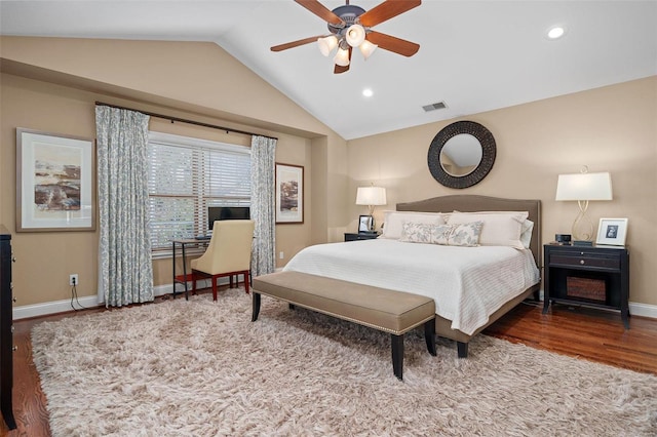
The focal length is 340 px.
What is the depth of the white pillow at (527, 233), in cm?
394.3
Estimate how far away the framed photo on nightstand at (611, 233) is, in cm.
342.2
